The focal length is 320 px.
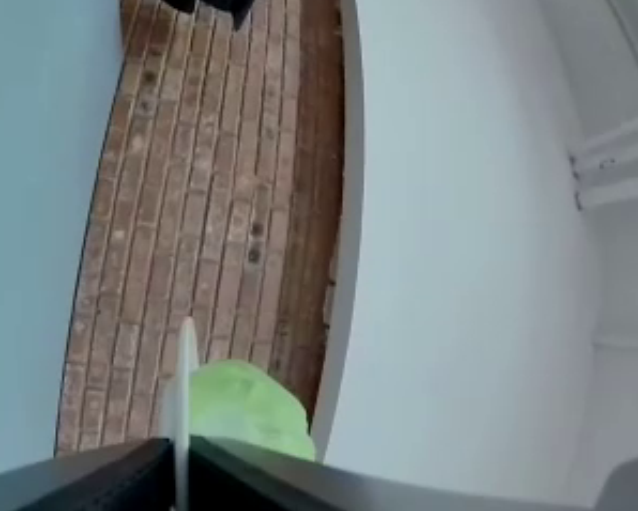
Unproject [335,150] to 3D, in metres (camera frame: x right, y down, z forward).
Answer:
(0.057, -0.307, 0.987)

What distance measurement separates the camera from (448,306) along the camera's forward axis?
0.961 m

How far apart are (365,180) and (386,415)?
0.592m

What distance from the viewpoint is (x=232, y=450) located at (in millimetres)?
86

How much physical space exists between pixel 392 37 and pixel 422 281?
76.0 cm

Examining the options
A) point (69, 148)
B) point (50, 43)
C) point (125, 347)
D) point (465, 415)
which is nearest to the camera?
point (50, 43)

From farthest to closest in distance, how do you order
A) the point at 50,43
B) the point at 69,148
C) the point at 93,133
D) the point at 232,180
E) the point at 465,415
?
1. the point at 465,415
2. the point at 232,180
3. the point at 93,133
4. the point at 69,148
5. the point at 50,43

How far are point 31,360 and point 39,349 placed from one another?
38mm

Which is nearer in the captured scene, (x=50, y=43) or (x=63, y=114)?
(x=50, y=43)

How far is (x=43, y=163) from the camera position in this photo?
318 mm

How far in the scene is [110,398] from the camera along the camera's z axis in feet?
1.937

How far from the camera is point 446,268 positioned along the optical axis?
969 mm

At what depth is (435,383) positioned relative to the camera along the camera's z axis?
919 millimetres

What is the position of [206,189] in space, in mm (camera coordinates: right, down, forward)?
(-269, -172, 774)

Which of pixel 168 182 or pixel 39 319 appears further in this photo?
pixel 168 182

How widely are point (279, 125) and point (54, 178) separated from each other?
25.78 inches

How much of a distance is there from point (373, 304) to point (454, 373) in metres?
0.372

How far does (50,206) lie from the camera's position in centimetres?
36.9

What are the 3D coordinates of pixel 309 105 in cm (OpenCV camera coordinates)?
(-0.7, -44.6, 96.8)

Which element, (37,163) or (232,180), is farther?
(232,180)

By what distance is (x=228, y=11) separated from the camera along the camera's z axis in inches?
25.34

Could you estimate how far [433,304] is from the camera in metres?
0.930

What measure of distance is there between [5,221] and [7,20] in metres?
0.211
